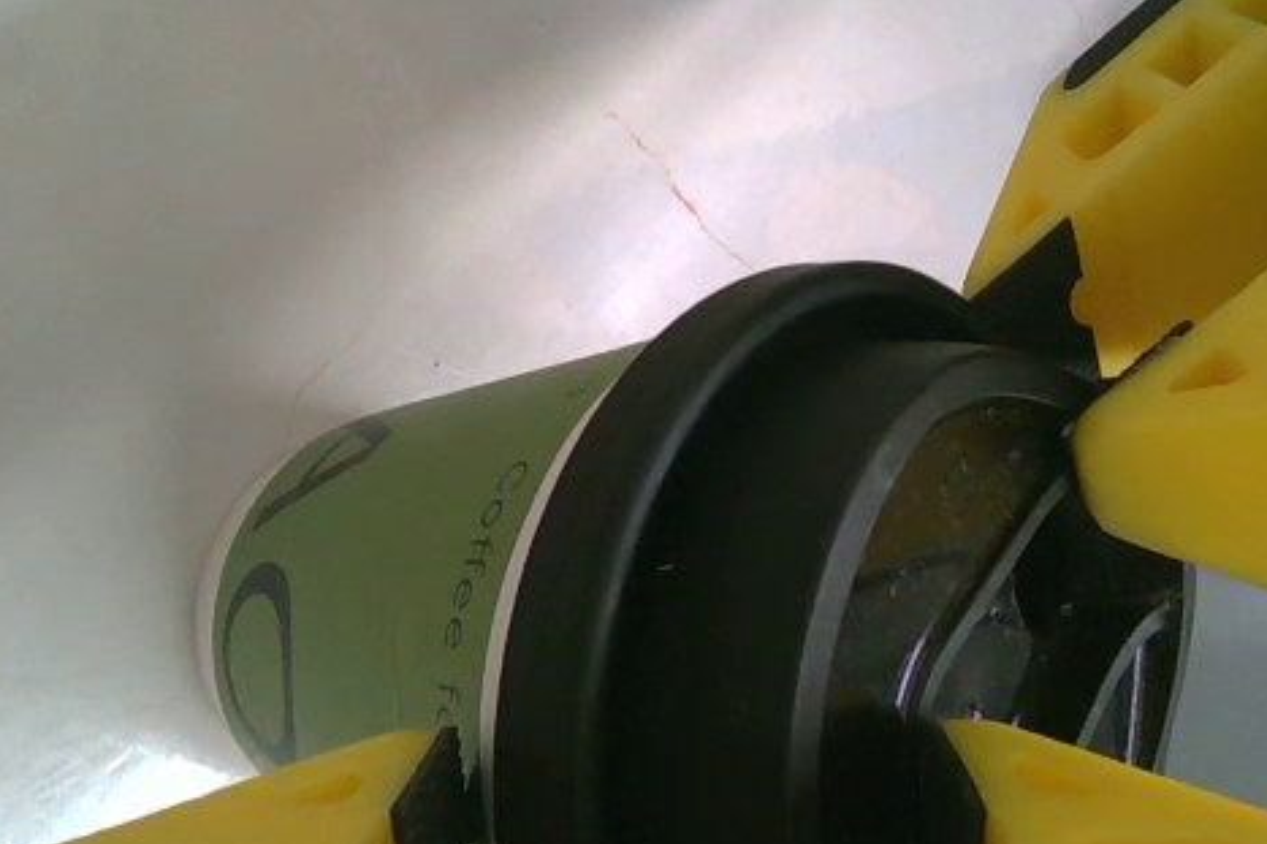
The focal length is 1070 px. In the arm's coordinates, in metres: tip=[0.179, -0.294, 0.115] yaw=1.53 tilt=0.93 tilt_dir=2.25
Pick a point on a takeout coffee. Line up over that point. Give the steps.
Takeout coffee: pixel (424, 576)
Where the gripper would land: (684, 781)
Gap right in the picture ≈ -0.008 m
Gap up in the picture ≈ 0.018 m
Picture right, in the arm's axes = (cos(yaw), sin(yaw)) = (cos(1.53), sin(1.53)) = (0.041, 0.999)
Picture up, in the arm's axes = (-sin(yaw), cos(yaw)) = (-0.999, 0.041)
Move = gap right × picture right + gap up × picture up = -0.008 × (0.041, 0.999) + 0.018 × (-0.999, 0.041) = (-0.018, -0.007) m
New position = tip + move = (0.179, -0.294) + (-0.018, -0.007) = (0.161, -0.301) m
Distance to move = √((-0.018)² + (-0.007)²) = 0.019 m
Lined up before the move (within 0.02 m)? 0.019 < 0.02, so yes
